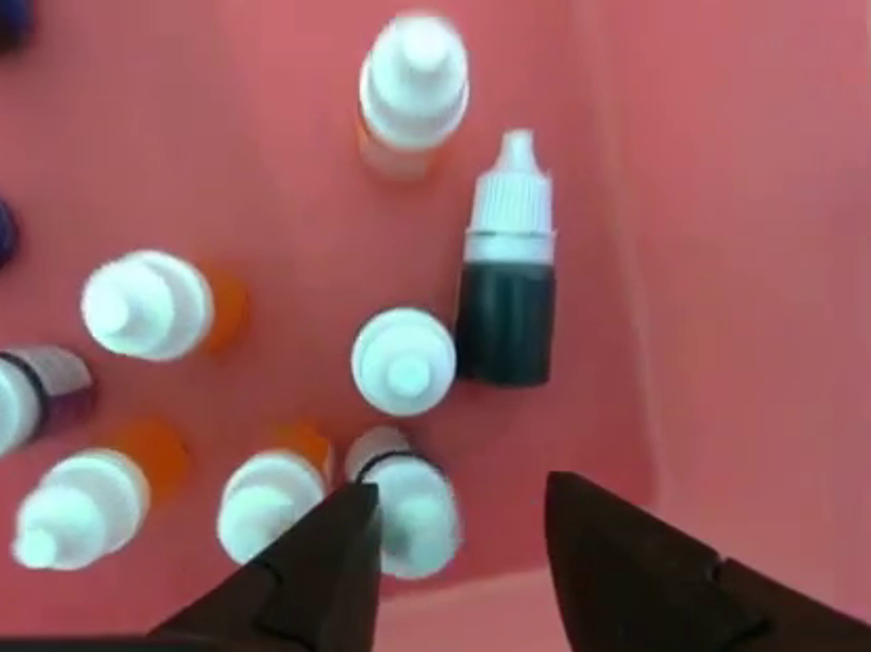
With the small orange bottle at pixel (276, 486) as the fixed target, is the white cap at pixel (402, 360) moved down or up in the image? down
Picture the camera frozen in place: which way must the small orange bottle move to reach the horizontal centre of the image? right
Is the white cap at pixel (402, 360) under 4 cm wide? yes
